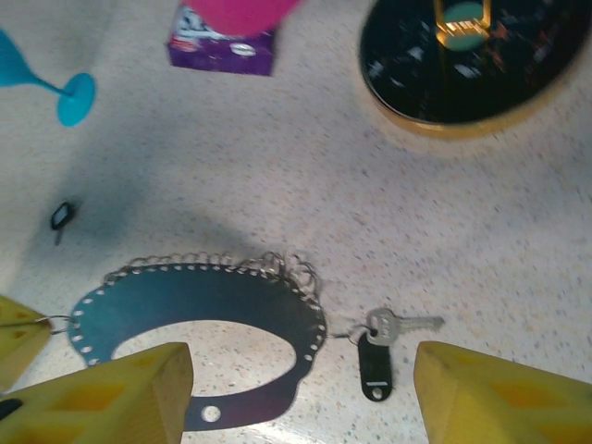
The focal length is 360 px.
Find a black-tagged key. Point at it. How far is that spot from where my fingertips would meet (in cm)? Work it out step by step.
Where the fingertips would meet: at (302, 360), depth ≈ 9.3 cm
Black-tagged key: at (375, 356), depth ≈ 26.0 cm
Forward = object depth − fingertip depth = 26.0 − 9.3 = 16.7 cm
Right of the fingertips ≈ 5.5 cm
Down from the fingertips ≈ 6.0 cm
Straight-line distance = √(forward² + right² + down²) = √(16.7² + 5.5² + 6.0²) = 18.6 cm
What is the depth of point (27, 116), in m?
0.518
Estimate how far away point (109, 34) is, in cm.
46.8
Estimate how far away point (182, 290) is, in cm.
27.0
